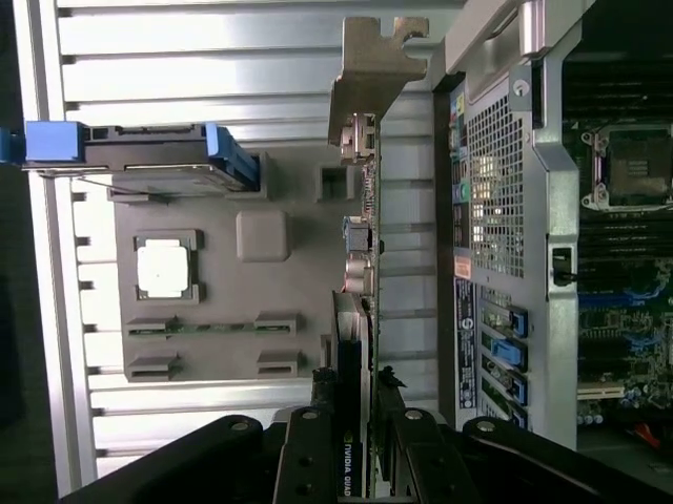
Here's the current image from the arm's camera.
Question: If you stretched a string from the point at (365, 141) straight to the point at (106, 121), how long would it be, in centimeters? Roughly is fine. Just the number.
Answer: 32

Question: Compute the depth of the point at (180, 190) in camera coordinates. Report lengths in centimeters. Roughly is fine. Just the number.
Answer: 32

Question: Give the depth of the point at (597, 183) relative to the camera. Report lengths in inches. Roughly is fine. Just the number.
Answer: 14

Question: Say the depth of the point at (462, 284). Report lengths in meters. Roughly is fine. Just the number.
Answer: 0.37

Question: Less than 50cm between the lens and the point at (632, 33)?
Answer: yep

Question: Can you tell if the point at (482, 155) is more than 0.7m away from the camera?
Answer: nope

